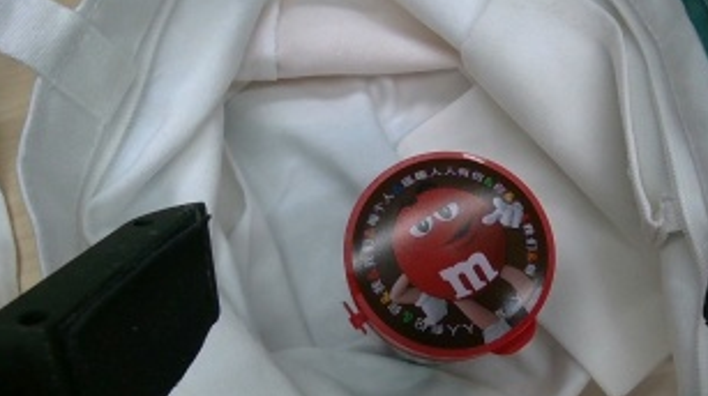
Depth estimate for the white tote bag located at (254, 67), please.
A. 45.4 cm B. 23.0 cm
B.

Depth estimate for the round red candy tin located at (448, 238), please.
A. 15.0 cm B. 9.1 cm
A.

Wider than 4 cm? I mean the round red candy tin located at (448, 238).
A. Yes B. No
A.

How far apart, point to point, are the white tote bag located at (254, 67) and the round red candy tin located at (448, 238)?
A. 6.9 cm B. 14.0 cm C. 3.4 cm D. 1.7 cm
B.

